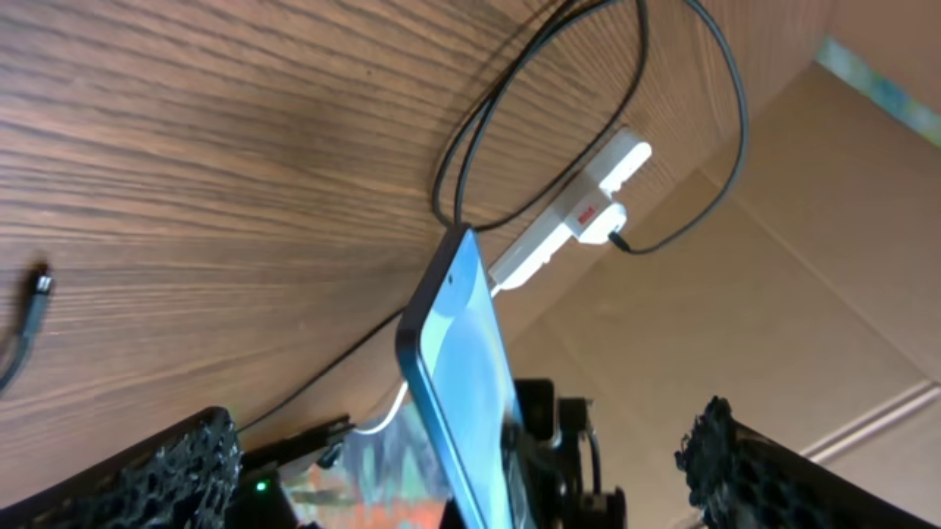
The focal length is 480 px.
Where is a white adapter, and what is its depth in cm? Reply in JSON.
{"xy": [582, 215], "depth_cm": 44.9}
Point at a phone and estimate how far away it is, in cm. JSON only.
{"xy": [449, 340], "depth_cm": 15.9}
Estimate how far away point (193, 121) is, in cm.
17.8
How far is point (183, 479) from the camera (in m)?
0.077
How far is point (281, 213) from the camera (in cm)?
24.9
